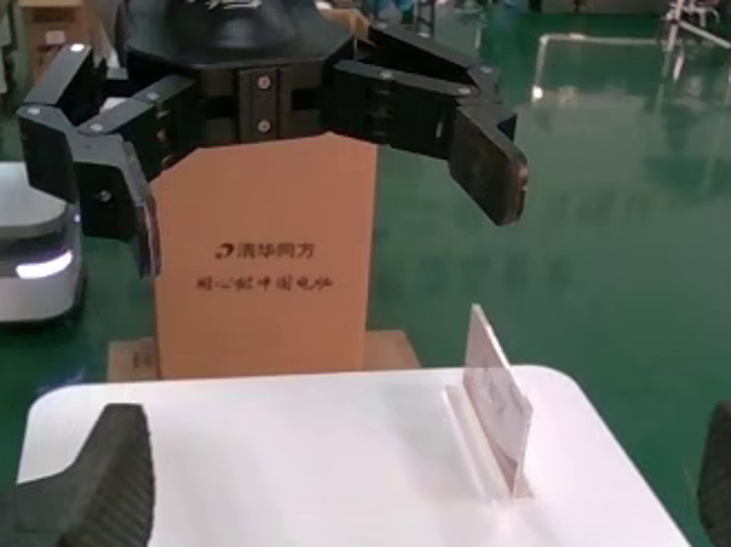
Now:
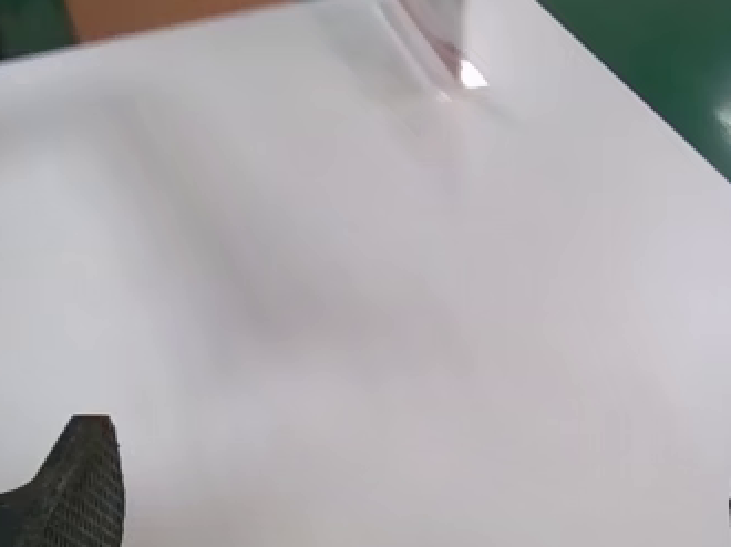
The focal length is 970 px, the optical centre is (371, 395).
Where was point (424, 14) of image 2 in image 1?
[487, 414]
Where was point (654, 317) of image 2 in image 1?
out of view
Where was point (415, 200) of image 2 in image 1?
out of view
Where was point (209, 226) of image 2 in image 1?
out of view
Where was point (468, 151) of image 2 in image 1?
out of view
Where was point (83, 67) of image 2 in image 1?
[156, 399]
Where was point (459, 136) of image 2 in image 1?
out of view
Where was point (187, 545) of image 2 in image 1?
out of view
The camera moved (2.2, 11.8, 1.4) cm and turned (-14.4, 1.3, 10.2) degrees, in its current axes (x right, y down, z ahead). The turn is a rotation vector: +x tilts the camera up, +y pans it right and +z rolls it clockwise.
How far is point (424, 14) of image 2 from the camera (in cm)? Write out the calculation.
In image 1: (487, 414)
Lens distortion: small
Corrected for the turn = (487, 414) rotated by (14.4, -1.3, -10.2) degrees = (447, 148)
Parallax in y = 148 - 14 = 134 px
Pixels from centre = 148 - 395 = -247 px
Depth = (focal length × move down - pixels from centre × move ahead) / parallax = (970 × 11.8 - (-247) × 1.4) / 134 = (11446 - (-345.8)) / 134 = 11791.8 / 134 = 88.0 cm
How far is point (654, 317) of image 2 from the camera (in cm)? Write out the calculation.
In image 1: out of view, so can't triangulate
Depth ≈ 62.5 cm
